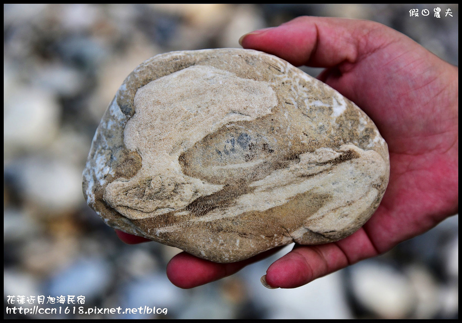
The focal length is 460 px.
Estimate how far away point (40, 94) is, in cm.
29.7
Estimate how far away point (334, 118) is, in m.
0.210
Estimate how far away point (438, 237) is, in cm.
30.0
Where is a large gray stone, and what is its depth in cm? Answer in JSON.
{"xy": [233, 156], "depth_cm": 20.4}
